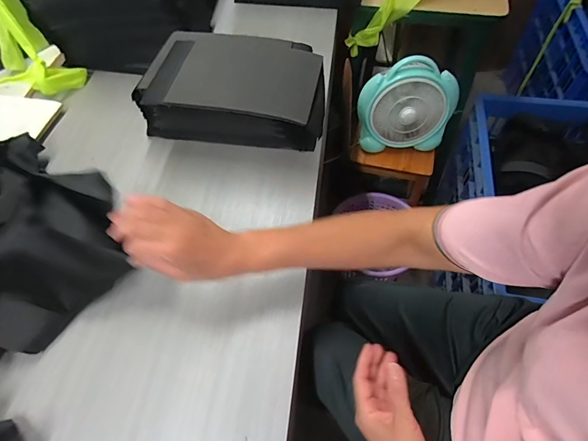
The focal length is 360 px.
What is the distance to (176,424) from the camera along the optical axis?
427 millimetres

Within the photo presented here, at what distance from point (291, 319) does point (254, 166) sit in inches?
10.65

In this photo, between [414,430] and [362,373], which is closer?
[414,430]

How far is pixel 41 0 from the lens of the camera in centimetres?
61.1

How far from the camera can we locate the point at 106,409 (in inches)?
17.13

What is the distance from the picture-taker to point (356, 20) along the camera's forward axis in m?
0.874

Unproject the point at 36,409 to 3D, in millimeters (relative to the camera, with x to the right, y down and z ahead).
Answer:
(-309, 226, 434)

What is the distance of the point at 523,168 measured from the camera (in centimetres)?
89.3

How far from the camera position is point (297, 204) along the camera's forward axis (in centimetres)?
56.1

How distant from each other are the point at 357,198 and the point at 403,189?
0.723 feet

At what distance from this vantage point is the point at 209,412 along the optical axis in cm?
43.4

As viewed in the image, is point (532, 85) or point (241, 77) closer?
point (241, 77)

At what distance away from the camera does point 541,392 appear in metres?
0.297

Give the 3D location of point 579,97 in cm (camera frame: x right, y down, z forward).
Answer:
(89.1, -38.5, 113.1)

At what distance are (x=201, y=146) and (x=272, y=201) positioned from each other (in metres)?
0.176

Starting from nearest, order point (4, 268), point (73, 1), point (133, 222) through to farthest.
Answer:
point (133, 222) → point (4, 268) → point (73, 1)

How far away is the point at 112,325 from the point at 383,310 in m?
0.436

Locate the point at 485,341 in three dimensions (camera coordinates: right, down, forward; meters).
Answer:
(0.280, 0.177, 0.530)

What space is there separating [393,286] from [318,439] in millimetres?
439

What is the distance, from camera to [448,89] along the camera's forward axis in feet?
2.822

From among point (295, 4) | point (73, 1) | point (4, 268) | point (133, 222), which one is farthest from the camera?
point (295, 4)

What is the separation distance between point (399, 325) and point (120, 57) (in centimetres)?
72.5

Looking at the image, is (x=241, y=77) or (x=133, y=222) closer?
(x=133, y=222)
